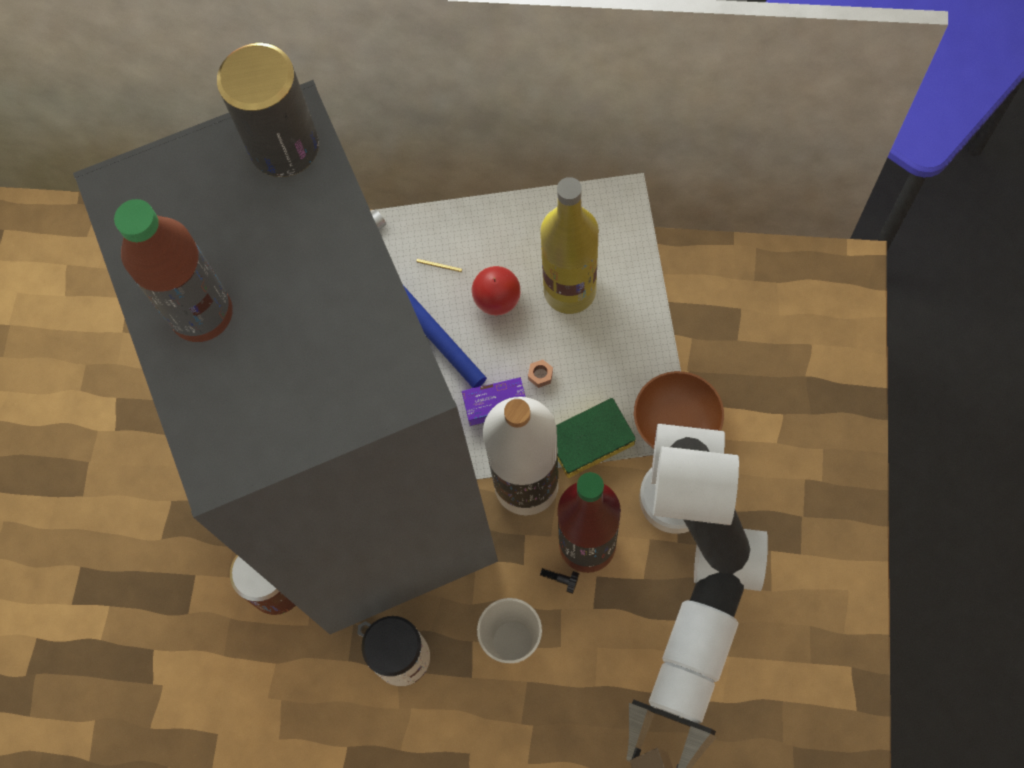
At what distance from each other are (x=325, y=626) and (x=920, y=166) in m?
1.282

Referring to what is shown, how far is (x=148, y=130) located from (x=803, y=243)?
1.049 metres

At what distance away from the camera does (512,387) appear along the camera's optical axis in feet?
5.738

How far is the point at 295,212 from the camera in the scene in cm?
116.3

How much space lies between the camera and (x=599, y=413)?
172.8 centimetres

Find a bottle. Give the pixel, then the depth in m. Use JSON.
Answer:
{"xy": [172, 272], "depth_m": 1.002}

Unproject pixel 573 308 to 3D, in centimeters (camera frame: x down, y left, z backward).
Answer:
(-10.7, -8.7, -179.2)

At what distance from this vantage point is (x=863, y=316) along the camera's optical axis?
1791 millimetres

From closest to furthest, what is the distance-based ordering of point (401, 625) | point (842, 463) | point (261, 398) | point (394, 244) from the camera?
point (261, 398) < point (401, 625) < point (842, 463) < point (394, 244)

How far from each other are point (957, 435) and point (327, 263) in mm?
1702

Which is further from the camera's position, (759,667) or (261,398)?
(759,667)

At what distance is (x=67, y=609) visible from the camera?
5.576 ft

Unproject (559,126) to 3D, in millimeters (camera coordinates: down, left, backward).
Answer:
(-389, -72, -1916)

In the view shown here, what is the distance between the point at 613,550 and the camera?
64.63 inches

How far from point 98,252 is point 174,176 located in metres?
0.760

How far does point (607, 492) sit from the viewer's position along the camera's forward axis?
150.2 cm

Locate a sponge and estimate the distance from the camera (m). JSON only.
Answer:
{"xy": [592, 437], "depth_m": 1.717}

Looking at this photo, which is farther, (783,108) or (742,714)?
(783,108)

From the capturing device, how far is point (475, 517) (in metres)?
1.444
